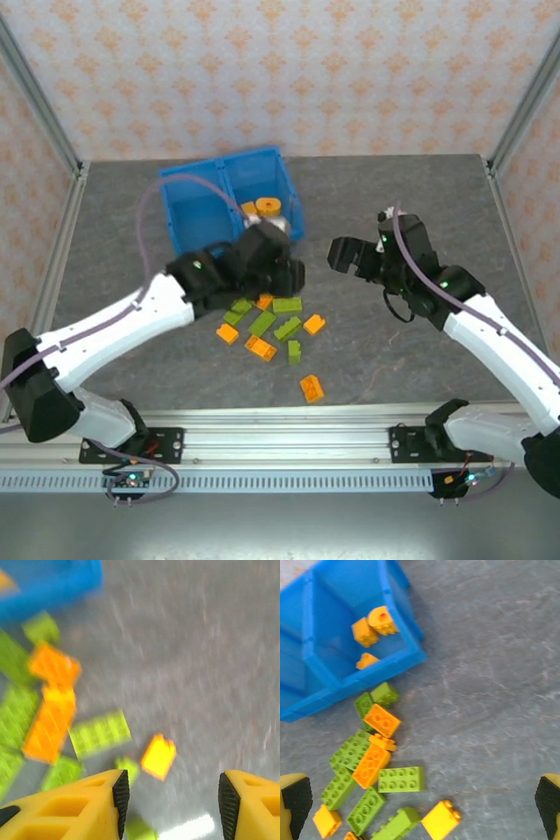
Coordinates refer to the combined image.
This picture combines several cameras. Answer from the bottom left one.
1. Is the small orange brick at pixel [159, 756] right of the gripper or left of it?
left
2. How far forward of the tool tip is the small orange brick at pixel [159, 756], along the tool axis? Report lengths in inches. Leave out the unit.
6.7
